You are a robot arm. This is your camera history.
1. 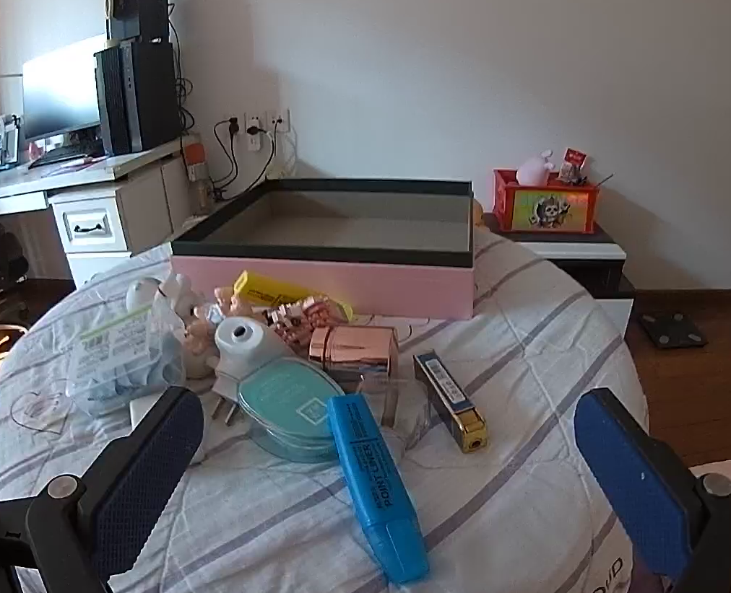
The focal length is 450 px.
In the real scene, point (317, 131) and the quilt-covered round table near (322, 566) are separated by 5 feet, point to point.
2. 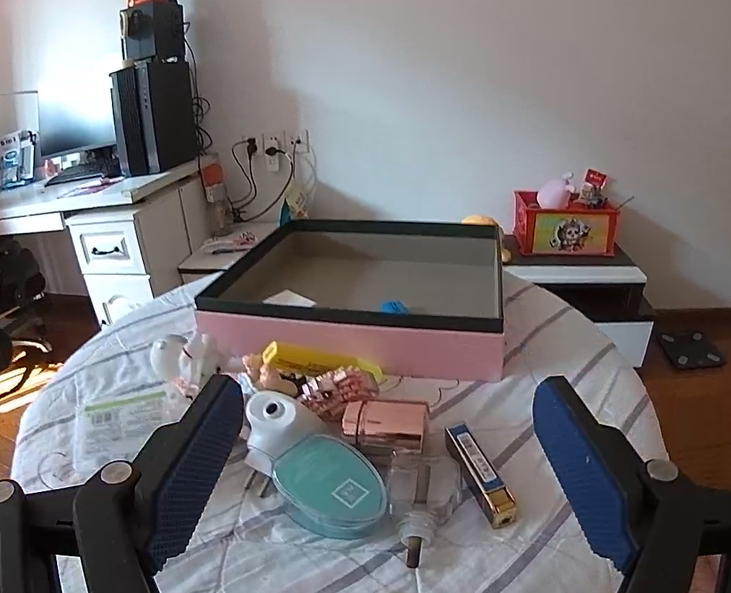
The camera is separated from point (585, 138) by 4 feet.
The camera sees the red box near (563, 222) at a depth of 4 feet.
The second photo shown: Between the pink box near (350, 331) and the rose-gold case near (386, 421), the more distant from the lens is the pink box.
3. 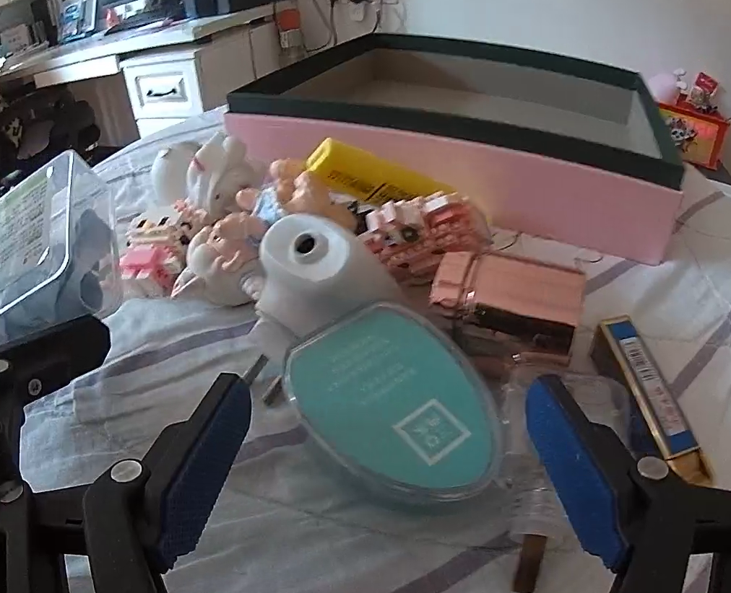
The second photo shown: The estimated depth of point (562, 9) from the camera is 4 feet.
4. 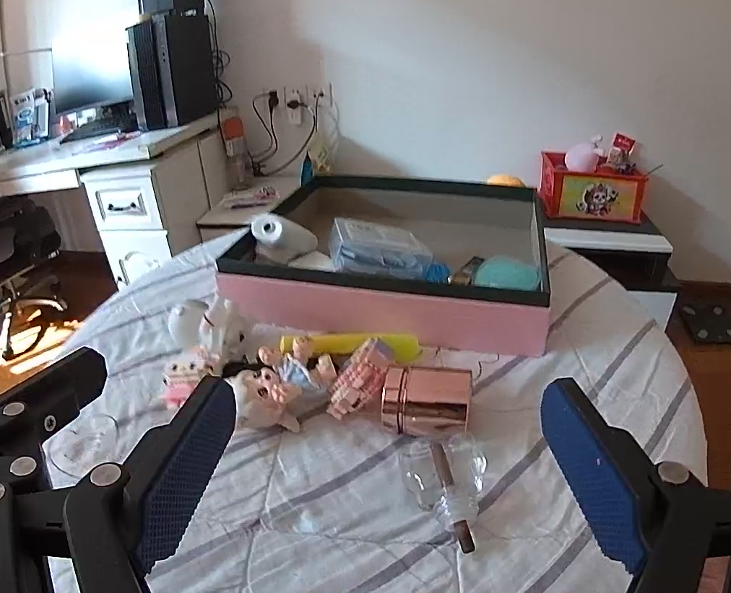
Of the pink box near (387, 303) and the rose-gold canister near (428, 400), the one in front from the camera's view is the rose-gold canister.
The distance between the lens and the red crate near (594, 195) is 4 feet.
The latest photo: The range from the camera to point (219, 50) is 5 feet.
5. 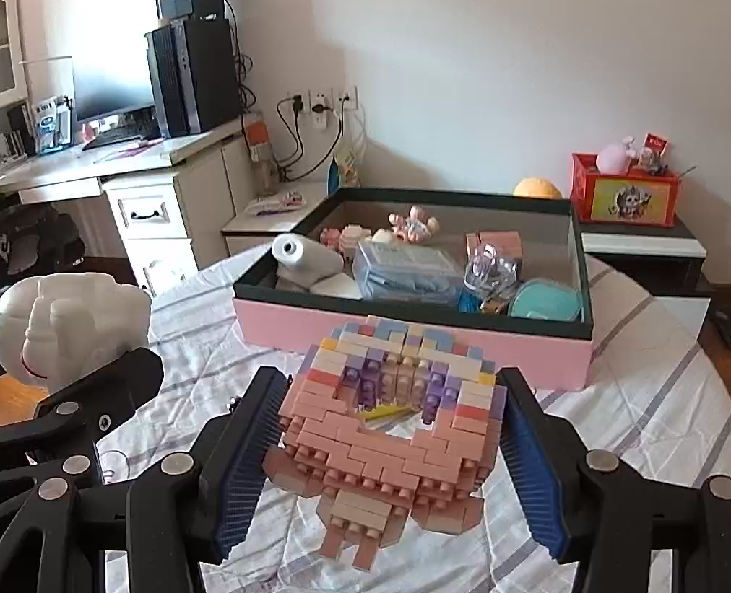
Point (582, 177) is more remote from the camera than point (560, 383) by 3 feet.
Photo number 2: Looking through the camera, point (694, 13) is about 3 feet away.
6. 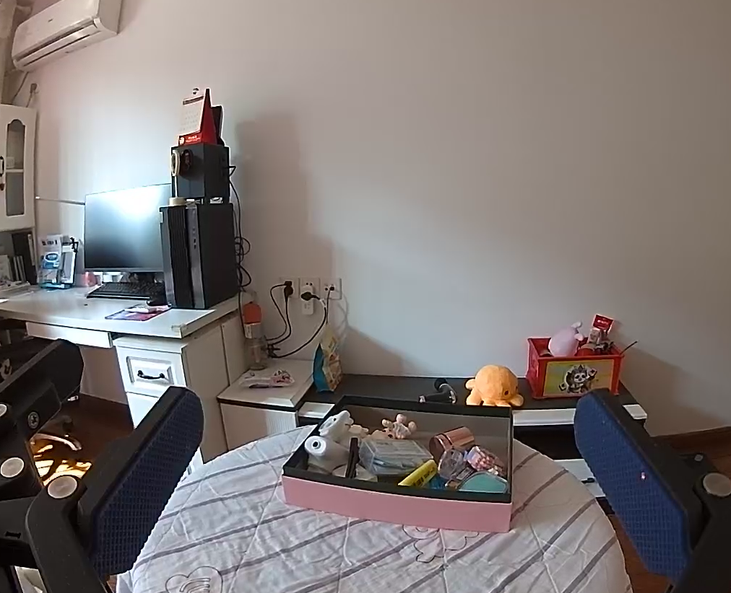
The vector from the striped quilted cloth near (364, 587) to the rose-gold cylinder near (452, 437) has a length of 1 foot.
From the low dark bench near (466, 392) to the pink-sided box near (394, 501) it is 4 feet.
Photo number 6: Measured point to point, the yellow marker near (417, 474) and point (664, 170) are 5 feet apart.
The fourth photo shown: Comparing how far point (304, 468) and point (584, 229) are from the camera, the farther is point (584, 229).
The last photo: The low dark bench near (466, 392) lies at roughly 5 feet from the camera.
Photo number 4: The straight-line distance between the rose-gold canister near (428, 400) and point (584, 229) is 4 feet.
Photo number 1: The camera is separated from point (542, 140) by 5 feet.
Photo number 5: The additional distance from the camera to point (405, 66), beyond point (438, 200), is 3 feet.
